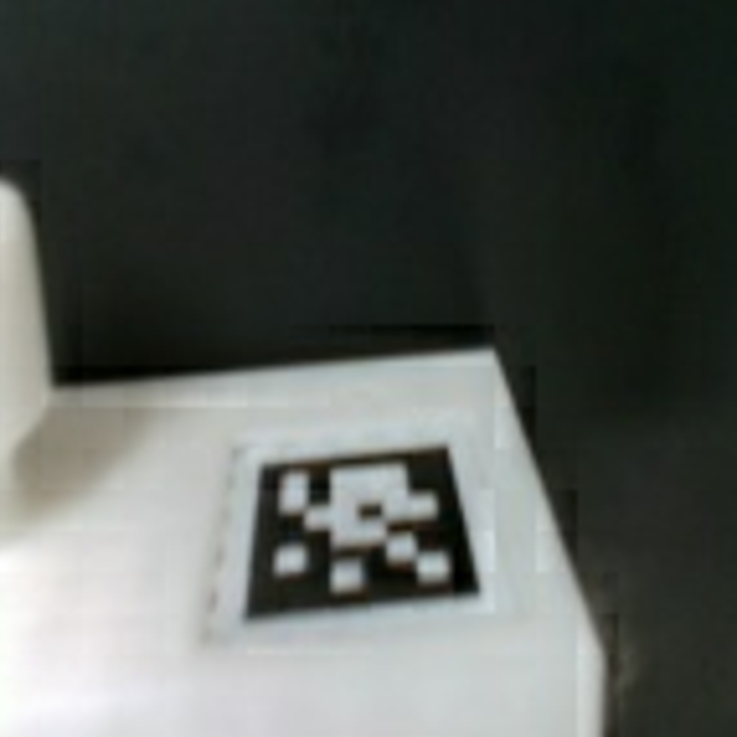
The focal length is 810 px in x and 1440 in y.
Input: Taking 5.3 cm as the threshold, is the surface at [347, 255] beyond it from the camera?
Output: yep
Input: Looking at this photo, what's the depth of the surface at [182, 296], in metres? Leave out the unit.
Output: 0.097
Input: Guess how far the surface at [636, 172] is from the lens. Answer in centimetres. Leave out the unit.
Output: 9.6
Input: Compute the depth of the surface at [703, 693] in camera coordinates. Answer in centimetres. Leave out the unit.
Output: 11.1
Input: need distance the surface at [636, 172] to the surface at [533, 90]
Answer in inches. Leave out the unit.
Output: 0.5
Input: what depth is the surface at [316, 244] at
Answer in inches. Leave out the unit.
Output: 3.8
